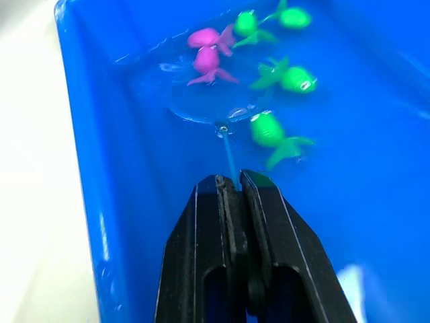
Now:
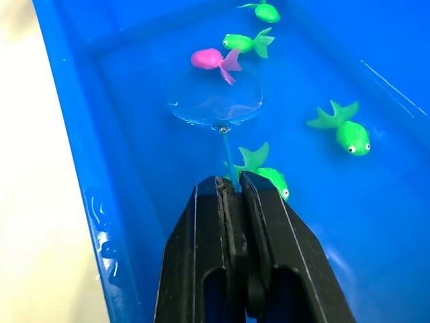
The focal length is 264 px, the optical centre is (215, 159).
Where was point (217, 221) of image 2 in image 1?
on the gripper
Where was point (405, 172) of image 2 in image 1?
out of view
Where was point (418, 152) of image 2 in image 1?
out of view
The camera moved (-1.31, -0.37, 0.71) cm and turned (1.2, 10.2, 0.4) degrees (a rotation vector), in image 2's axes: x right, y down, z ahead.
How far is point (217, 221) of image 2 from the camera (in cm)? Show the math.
Same point in image 1: it moves with the camera, so can't triangulate
Depth by eye ~ 6.4 cm
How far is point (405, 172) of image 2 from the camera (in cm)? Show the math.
Same point in image 1: out of view, so can't triangulate
Depth by eye ~ 14.9 cm
